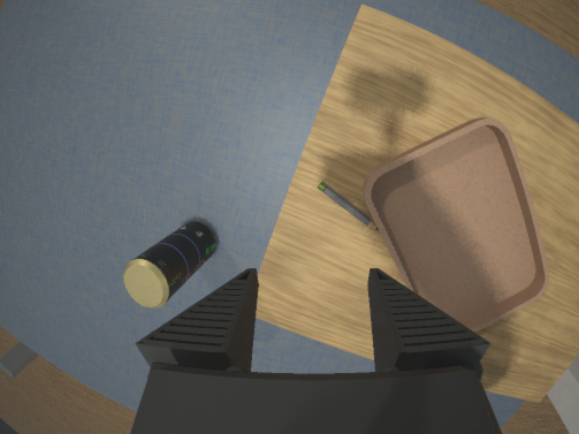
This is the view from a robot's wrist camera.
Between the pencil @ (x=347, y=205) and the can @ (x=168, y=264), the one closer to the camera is the can.
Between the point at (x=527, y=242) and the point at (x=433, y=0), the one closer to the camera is the point at (x=433, y=0).
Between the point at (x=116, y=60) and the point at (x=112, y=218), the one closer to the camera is the point at (x=116, y=60).
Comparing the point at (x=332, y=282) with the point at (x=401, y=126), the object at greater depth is the point at (x=332, y=282).
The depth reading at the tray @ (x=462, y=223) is 349 mm.
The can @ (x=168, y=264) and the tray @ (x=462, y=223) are 325 mm apart.
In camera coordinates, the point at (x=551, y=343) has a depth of 369 mm.
